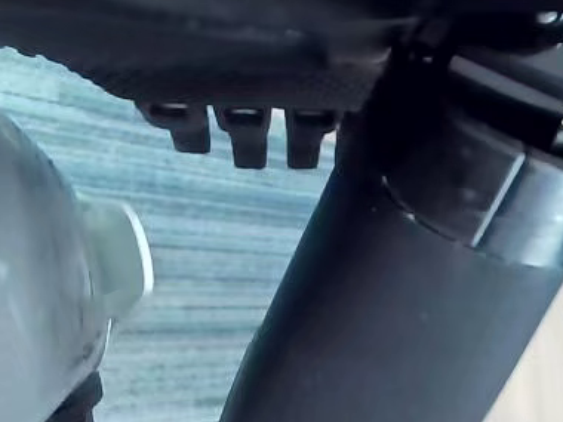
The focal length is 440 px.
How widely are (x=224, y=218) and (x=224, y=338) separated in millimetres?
136

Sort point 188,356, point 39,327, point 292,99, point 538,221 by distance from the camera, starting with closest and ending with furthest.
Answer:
point 538,221, point 292,99, point 39,327, point 188,356

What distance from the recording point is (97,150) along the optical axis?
1.563 ft

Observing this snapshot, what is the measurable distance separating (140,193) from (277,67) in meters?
0.45

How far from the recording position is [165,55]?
0.06m

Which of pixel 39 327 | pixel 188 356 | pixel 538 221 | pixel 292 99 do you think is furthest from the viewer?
pixel 188 356

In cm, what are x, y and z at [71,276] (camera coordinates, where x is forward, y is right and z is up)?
(13.5, -6.1, -1.9)

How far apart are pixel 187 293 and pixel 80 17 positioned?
453mm

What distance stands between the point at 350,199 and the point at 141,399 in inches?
17.85

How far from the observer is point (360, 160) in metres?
0.06

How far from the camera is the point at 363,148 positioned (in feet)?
0.20

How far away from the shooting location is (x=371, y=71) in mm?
65

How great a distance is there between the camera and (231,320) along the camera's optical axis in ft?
1.64

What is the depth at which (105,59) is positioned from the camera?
66 mm

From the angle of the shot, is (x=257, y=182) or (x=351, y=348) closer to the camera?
(x=351, y=348)

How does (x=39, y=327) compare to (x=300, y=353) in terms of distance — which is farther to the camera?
(x=39, y=327)

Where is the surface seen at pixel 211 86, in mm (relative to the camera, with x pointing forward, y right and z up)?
(75, -11, 20)

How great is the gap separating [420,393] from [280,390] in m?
0.02

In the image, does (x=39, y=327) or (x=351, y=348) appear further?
(x=39, y=327)

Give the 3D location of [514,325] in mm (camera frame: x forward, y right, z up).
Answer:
(61, 34, -17)

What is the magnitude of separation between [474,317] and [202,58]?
0.173 feet

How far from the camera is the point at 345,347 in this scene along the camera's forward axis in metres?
0.06

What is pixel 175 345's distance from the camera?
47.0 centimetres
